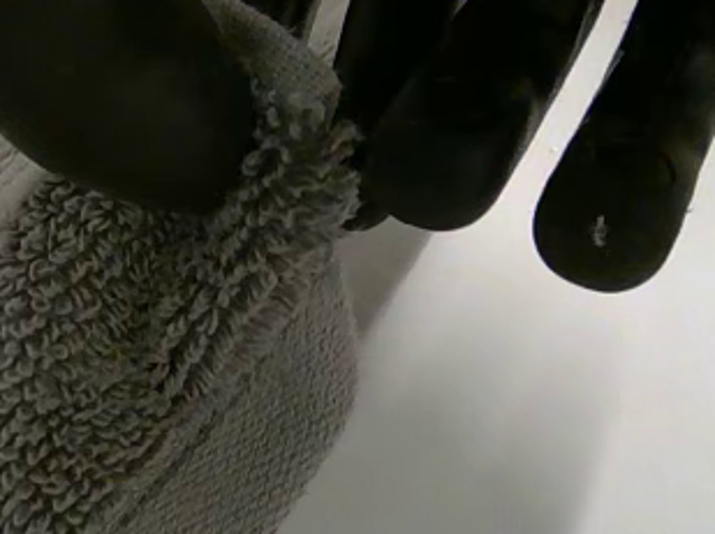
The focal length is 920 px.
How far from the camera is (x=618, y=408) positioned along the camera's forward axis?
0.733 feet

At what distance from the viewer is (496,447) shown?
19.9 centimetres

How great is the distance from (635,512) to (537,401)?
1.27 inches

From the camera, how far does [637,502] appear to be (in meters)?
0.202

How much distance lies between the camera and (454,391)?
0.206 metres

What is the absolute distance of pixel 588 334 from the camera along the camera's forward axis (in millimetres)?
241

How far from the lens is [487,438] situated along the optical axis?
20.0 cm

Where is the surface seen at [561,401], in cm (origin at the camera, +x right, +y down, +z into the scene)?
(4.8, 3.2, 21.7)

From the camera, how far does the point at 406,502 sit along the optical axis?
18.0cm

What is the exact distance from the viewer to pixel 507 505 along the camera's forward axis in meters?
0.189

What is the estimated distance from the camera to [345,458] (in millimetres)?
181

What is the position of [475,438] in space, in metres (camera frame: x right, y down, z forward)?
(0.025, 0.037, 0.199)

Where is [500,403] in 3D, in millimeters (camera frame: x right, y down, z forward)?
(33, 31, 209)
